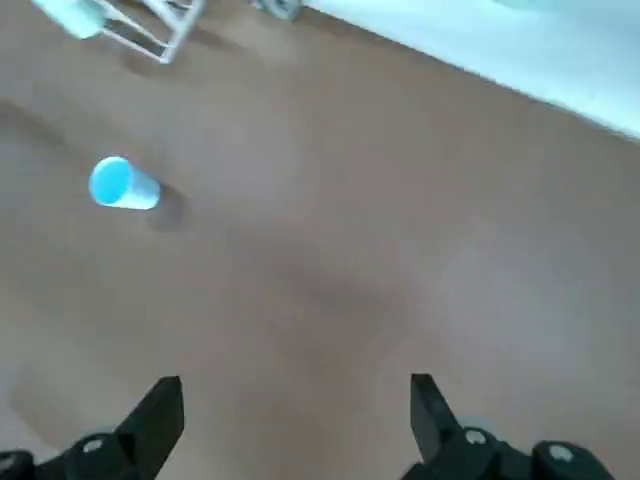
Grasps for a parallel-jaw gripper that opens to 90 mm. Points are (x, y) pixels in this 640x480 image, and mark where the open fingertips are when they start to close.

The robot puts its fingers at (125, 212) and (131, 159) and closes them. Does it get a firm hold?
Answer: Yes

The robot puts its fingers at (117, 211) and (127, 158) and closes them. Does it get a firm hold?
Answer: Yes

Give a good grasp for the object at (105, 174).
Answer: [[116, 212], [135, 159]]

